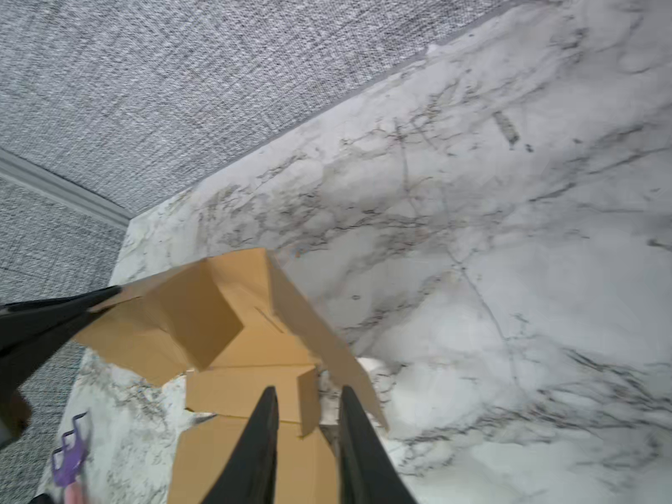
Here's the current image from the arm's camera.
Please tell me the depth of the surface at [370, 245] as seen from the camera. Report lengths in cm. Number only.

30.8

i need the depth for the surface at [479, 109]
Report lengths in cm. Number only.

29.8

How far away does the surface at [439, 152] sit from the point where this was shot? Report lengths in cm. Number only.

30.5

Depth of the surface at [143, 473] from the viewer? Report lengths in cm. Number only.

35.9

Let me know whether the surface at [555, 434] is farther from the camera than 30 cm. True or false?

False

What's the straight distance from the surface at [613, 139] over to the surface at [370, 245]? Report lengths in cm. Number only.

20.3

